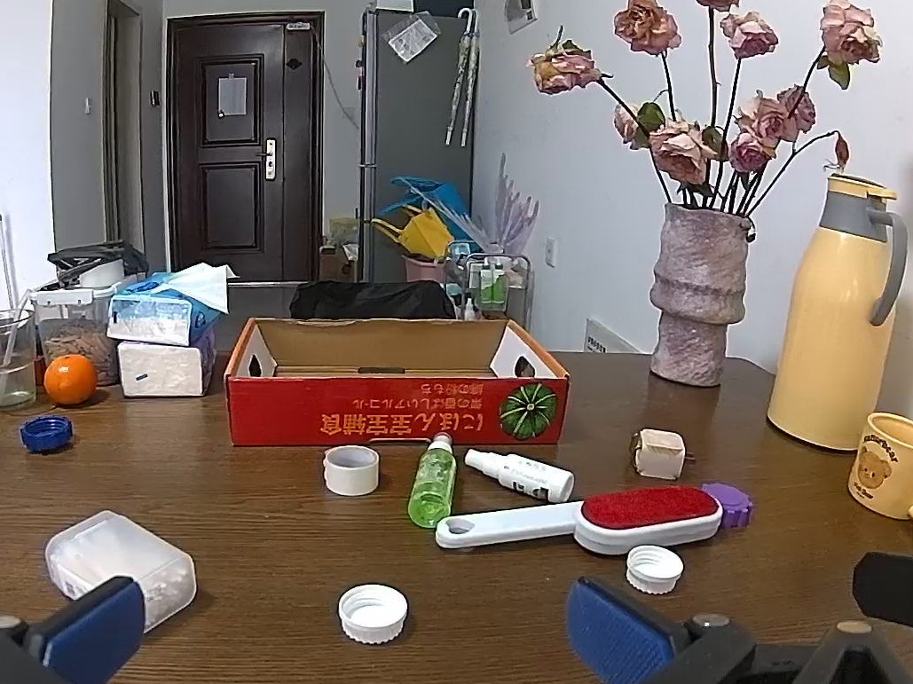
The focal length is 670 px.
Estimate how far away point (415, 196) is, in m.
2.993
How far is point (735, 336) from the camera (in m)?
1.121
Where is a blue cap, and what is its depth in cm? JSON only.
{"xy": [43, 434], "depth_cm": 60.7}
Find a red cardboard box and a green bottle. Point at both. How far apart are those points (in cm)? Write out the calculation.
Red cardboard box: pixel (304, 382), depth: about 60.9 cm
Green bottle: pixel (432, 491), depth: about 50.0 cm
Gap in the image plane: about 13.7 cm
Depth gap = 60.9 - 50.0 = 10.9 cm
Distance = sqrt(gap in the image plane^2 + depth gap^2) = sqrt(13.7^2 + 10.9^2) = 17.5 cm
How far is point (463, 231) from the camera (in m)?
2.720
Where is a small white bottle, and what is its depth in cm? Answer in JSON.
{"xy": [546, 483], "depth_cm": 53.2}
